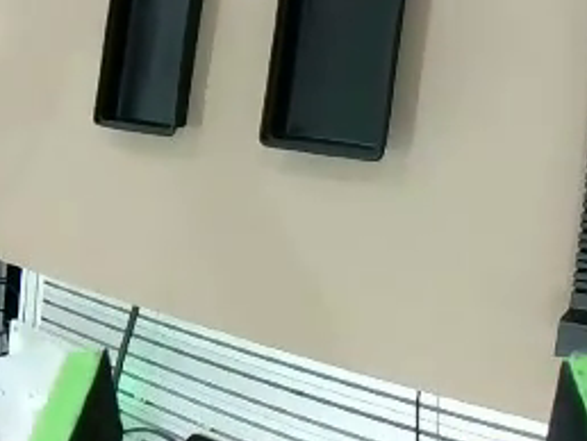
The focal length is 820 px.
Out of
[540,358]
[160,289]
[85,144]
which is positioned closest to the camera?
[540,358]

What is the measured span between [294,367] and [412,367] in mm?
262

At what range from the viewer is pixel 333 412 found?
93.6 cm

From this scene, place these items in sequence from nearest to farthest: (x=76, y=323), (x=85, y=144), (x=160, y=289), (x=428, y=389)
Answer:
(x=428, y=389) < (x=160, y=289) < (x=85, y=144) < (x=76, y=323)

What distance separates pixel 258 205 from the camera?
0.833m

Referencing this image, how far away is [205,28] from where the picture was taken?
0.876 meters

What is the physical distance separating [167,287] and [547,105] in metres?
0.468

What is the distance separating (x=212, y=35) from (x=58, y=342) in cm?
59.4

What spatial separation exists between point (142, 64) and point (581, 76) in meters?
0.516

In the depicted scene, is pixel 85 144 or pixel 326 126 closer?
pixel 326 126

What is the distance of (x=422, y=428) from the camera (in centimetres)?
86.6

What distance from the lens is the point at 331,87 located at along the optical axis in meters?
0.778

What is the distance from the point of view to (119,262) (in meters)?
0.955

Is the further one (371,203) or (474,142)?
(371,203)

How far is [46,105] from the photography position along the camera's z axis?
1.038 m

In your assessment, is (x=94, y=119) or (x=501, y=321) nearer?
(x=501, y=321)

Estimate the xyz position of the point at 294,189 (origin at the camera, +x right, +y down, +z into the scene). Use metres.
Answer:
(0.001, -0.030, 0.807)

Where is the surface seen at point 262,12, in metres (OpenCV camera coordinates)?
(-0.033, -0.217, 0.829)

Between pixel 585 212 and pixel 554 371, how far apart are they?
14.0cm

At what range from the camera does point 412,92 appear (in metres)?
0.728

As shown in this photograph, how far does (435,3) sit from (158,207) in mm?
395

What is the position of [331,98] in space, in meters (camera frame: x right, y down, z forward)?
(0.036, -0.117, 0.778)

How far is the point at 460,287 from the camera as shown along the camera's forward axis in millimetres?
703
